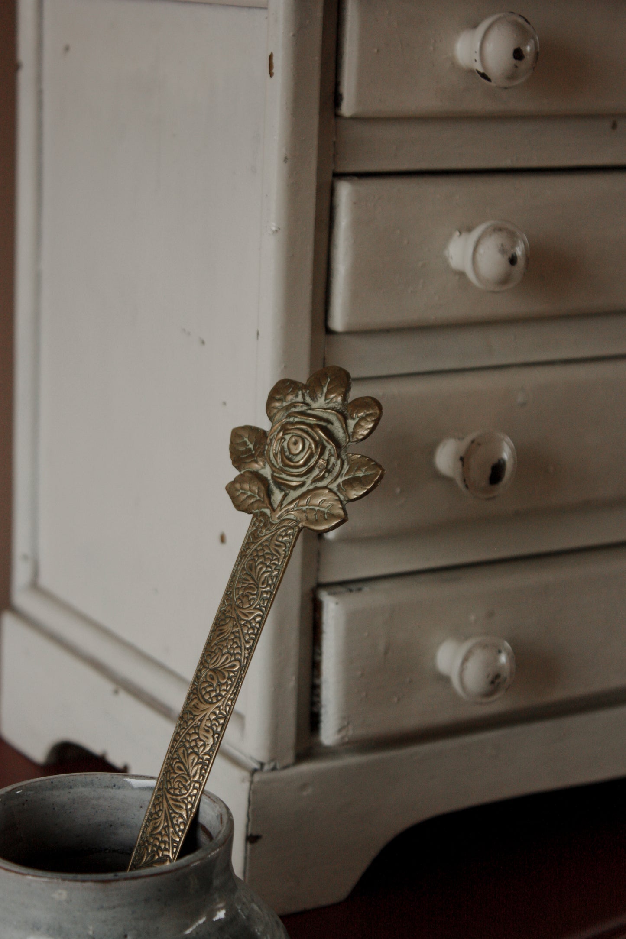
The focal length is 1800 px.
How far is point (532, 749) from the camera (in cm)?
80.7
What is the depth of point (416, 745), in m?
0.776
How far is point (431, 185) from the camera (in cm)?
72.3
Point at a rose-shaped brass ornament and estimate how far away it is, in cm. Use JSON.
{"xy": [280, 513], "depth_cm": 68.8}
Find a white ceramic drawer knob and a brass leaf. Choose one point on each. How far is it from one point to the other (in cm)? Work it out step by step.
White ceramic drawer knob: pixel (499, 50), depth: about 69.2 cm
Brass leaf: pixel (318, 510), depth: about 68.0 cm
Difference in the image plane: about 19.0 cm
Depth difference = 69.2 - 68.0 = 1.2 cm
Total distance = sqrt(difference in the image plane^2 + depth difference^2) = sqrt(19.0^2 + 1.2^2) = 19.0 cm
